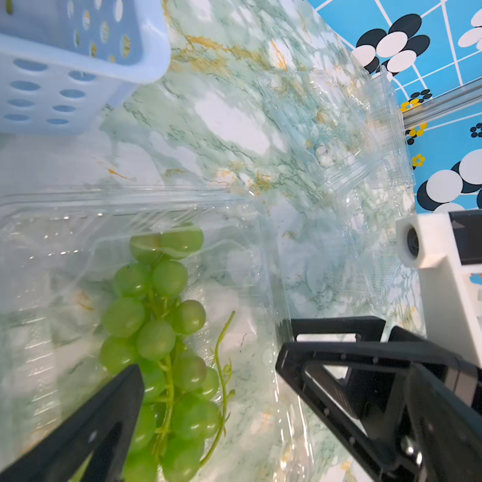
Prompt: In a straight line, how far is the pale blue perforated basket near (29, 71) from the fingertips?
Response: About 131mm.

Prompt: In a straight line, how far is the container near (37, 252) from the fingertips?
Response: About 132mm.

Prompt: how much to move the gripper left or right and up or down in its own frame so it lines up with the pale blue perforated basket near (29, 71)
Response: 84mm left, 91mm up.

